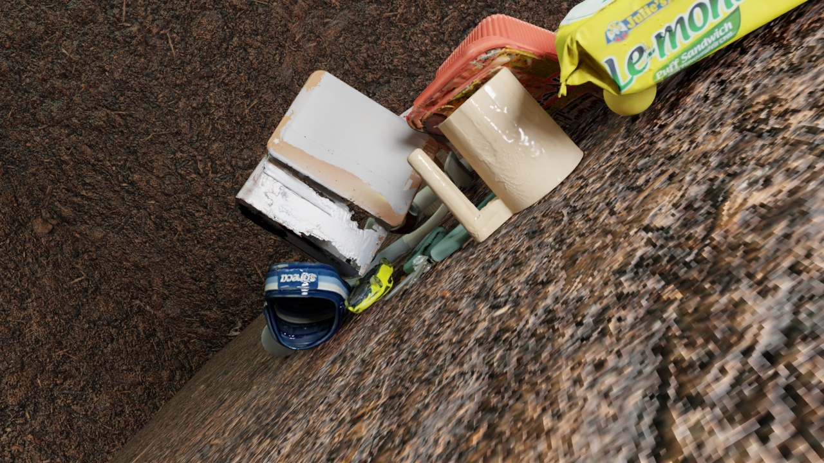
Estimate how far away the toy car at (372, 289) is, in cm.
68.7
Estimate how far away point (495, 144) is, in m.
0.488
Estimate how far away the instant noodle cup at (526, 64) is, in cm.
62.8
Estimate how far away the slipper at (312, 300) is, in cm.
74.2
